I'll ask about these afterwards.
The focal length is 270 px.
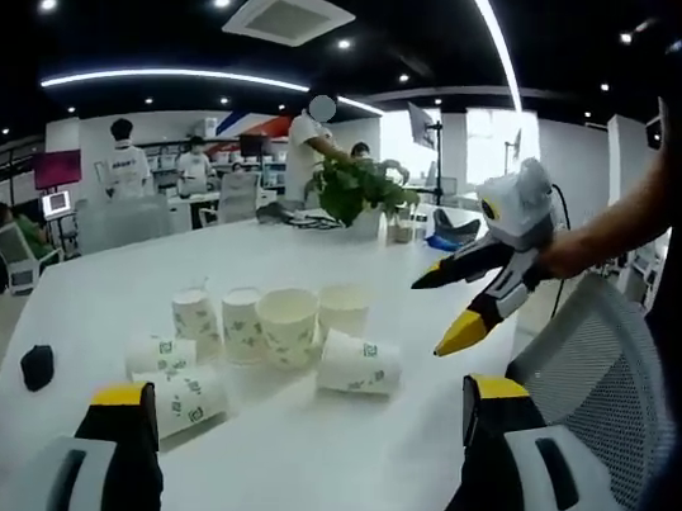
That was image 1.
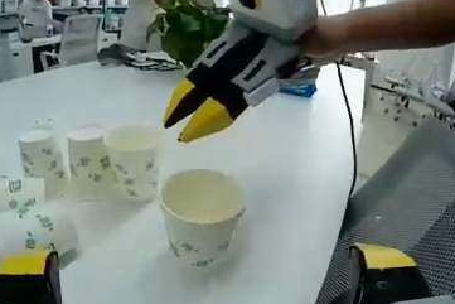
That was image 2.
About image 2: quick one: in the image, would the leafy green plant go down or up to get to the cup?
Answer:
Down.
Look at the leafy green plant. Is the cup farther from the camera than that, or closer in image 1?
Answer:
Closer.
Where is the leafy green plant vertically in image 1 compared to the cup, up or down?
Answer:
Up.
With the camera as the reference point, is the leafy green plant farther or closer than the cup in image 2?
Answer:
Farther.
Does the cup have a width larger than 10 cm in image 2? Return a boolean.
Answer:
False
